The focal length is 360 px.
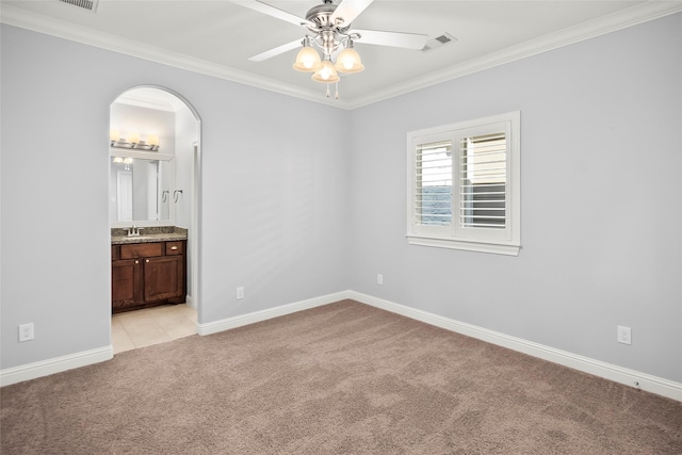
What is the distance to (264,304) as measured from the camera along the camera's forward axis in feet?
13.4

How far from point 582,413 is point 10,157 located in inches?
167

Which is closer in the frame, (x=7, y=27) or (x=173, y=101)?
(x=7, y=27)

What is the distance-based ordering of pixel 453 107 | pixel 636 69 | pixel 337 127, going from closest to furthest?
pixel 636 69, pixel 453 107, pixel 337 127

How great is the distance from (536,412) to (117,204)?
4.99 meters

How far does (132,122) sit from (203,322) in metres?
2.93

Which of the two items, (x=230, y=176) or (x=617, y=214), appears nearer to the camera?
(x=617, y=214)

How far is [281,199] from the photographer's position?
419cm

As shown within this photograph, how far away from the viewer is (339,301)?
4816mm

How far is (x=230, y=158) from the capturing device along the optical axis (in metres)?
3.76

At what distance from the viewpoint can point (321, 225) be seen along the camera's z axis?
182 inches

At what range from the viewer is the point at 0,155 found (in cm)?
256

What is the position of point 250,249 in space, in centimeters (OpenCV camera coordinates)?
(-97, 24, 394)

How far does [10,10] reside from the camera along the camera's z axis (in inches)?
99.3

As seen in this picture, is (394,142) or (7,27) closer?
(7,27)

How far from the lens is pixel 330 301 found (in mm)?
4742

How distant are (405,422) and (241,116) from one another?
320 centimetres

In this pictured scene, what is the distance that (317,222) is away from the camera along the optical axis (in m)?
4.57

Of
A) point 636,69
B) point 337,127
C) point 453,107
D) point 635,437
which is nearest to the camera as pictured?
point 635,437

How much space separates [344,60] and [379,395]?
2169mm

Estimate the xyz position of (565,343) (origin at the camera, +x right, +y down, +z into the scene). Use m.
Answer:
(1.82, 0.94, 2.96)

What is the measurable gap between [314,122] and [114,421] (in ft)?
11.6

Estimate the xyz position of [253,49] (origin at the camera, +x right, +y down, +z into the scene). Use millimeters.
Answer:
(-775, -1569, 3207)
